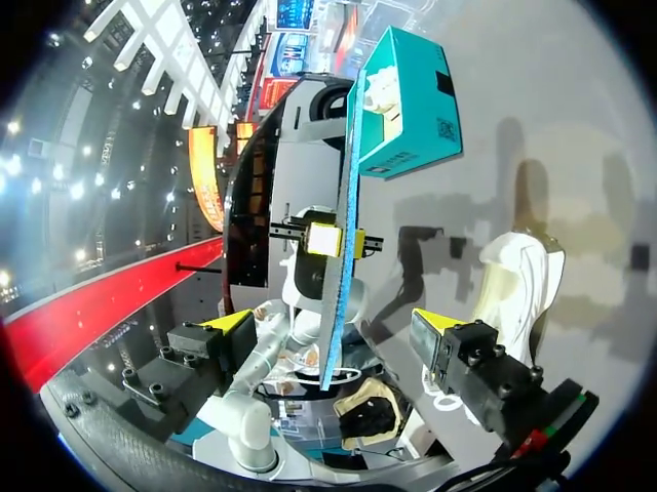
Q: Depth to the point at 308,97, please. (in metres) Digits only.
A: 2.46
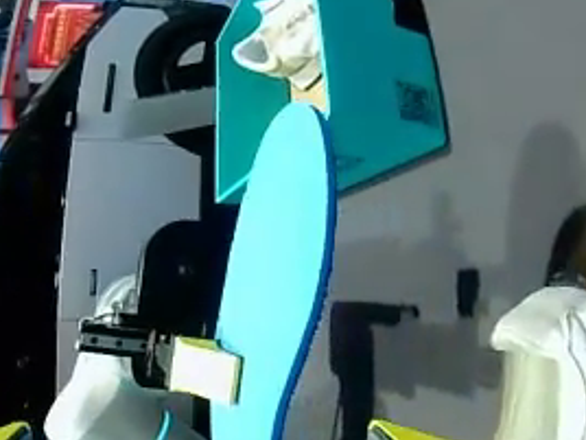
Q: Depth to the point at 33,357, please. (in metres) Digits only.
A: 2.25
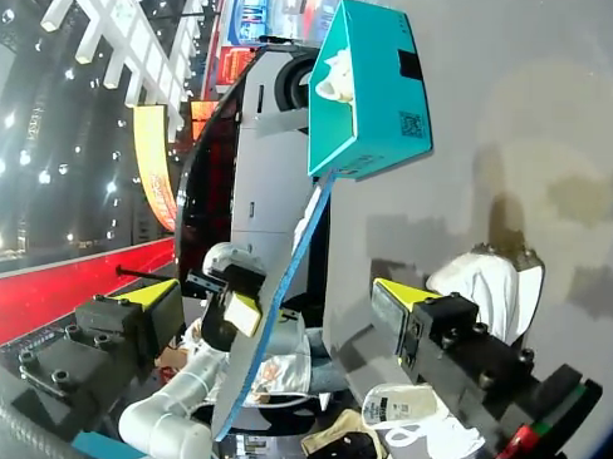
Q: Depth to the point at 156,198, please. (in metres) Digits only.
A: 5.95
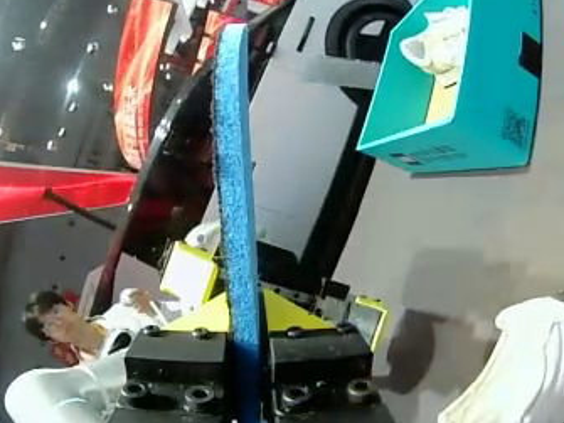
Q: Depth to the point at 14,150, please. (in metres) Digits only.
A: 4.90
